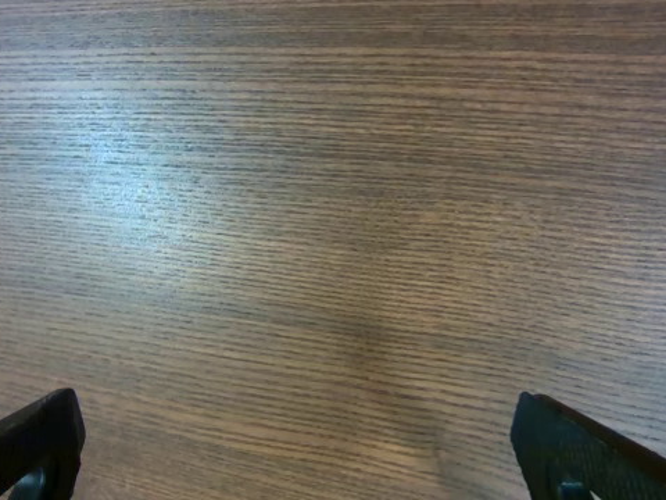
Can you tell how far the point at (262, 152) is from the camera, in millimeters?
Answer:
164
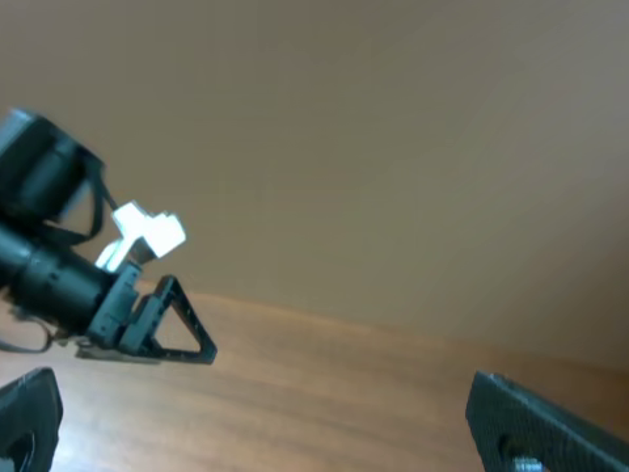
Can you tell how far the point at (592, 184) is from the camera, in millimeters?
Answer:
603
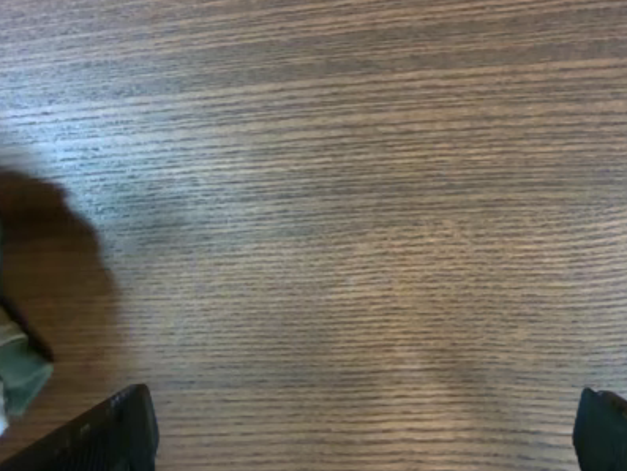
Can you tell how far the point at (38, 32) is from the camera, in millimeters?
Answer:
190
